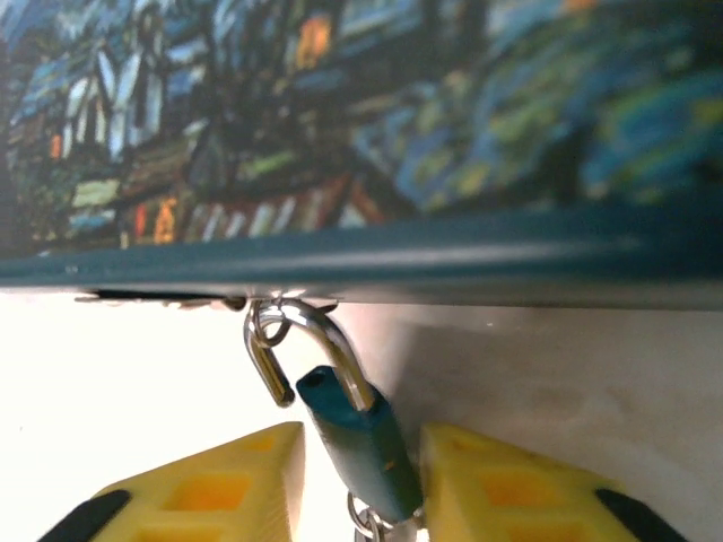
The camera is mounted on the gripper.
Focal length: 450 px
Tell me: the point at <32, 388> or the padlock located at <364, 452>, which is nearer the camera? Reply in plain English.
Of the point at <32, 388> and the padlock located at <364, 452>, the lower depth value goes to the padlock located at <364, 452>.

Which is further off, the point at <196, 518> or the point at <320, 363>? Reply in plain English.
Given the point at <196, 518> and the point at <320, 363>, the farther one from the lens is the point at <320, 363>.

how far between the padlock located at <364, 452> and the point at <404, 349>
Reply in plain English.
The actual distance between the padlock located at <364, 452> and the point at <404, 349> is close to 33 mm.

Depth estimate for the point at <24, 311>, please. Reply in plain English.
The camera sees the point at <24, 311> at a depth of 235 mm.

Please compute the straight-line distance between the point at <382, 483> and the point at <320, 363>. Reply in plain English.
The 3D distance between the point at <382, 483> and the point at <320, 363> comes to 45 mm.

What distance is the point at <382, 483> from the camera at? Reply in plain English.
Looking through the camera, the point at <382, 483> is about 80 mm away.

The point at <32, 388> is how far from the point at <129, 335>? Reply in plain English.
A string stretched from the point at <129, 335> to the point at <32, 388> would measure 92 mm.

